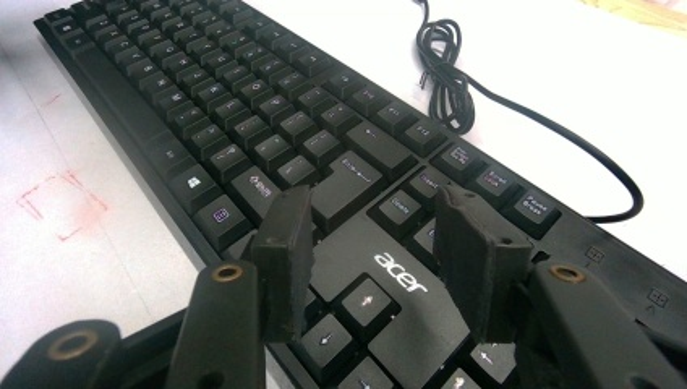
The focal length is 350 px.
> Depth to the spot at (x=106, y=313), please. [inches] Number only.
5.6
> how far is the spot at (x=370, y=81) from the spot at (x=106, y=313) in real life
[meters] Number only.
0.168
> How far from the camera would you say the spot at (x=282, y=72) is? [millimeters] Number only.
203
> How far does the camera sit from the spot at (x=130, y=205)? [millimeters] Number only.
175
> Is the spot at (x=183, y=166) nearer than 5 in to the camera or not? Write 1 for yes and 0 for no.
0
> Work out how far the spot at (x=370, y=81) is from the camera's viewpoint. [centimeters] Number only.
19.9
